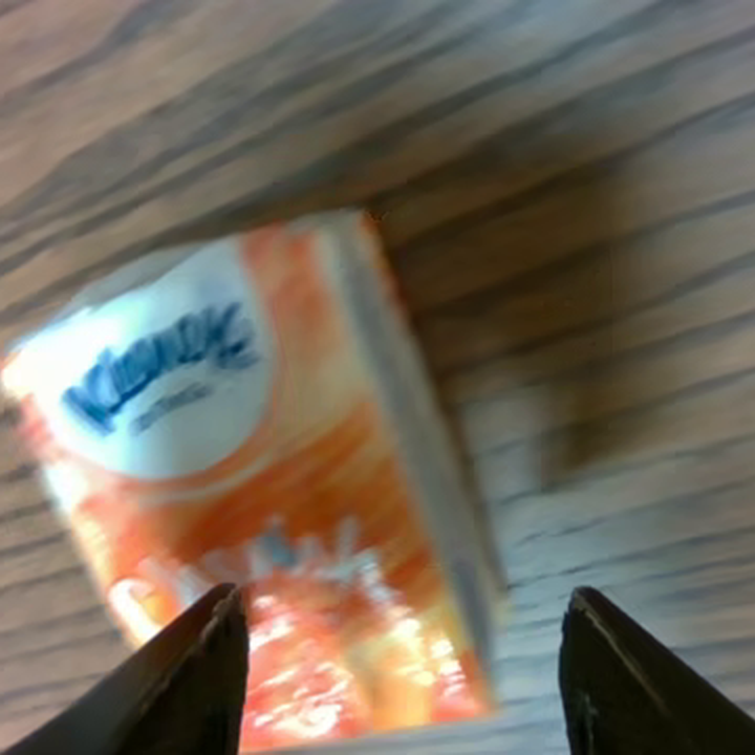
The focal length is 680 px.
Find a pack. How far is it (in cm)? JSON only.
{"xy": [261, 472], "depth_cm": 8.9}
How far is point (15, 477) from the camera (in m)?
0.124
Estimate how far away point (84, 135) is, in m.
0.104
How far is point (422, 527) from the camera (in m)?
0.092
